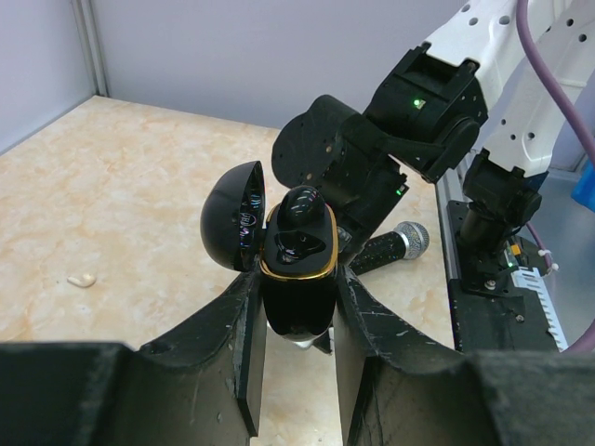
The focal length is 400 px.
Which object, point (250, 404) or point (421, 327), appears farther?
point (421, 327)

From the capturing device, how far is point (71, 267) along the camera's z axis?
1.577 ft

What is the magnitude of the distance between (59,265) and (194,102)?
1.679ft

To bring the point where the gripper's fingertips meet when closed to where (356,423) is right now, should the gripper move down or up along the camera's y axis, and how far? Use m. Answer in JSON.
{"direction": "down", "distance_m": 0.019}

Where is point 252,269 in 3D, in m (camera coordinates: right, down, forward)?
(-0.014, 0.015, 0.126)

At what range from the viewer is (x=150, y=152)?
0.693 meters

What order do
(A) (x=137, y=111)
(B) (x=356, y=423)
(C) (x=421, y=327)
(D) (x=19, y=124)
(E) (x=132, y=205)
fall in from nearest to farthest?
(B) (x=356, y=423)
(C) (x=421, y=327)
(E) (x=132, y=205)
(D) (x=19, y=124)
(A) (x=137, y=111)

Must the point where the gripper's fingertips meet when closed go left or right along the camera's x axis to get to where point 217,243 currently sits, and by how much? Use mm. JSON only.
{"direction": "left", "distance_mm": 21}

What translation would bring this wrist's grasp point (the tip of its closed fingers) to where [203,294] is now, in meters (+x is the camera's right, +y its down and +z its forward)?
(-0.111, 0.064, 0.322)

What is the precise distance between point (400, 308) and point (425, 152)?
0.805 ft

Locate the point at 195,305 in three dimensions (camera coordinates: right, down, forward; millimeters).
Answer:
(-116, 94, 458)

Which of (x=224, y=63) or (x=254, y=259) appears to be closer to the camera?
(x=254, y=259)

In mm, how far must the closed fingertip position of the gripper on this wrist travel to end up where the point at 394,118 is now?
206

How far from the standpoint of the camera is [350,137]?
272 mm

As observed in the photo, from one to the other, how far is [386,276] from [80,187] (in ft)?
1.521

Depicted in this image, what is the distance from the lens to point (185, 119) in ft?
2.624

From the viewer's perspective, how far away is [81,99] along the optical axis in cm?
84.5

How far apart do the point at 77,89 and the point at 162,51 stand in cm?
19.4

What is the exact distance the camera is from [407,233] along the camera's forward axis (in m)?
0.524

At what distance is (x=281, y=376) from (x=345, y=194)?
214 mm

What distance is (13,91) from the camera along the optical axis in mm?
677

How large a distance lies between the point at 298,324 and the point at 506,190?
0.439m

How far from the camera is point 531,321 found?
48.2cm

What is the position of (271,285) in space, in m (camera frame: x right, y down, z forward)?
(-0.007, 0.017, 0.112)

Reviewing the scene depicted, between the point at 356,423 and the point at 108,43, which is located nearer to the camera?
the point at 356,423

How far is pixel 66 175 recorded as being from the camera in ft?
2.031

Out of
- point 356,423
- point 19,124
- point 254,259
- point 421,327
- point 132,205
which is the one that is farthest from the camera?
point 19,124
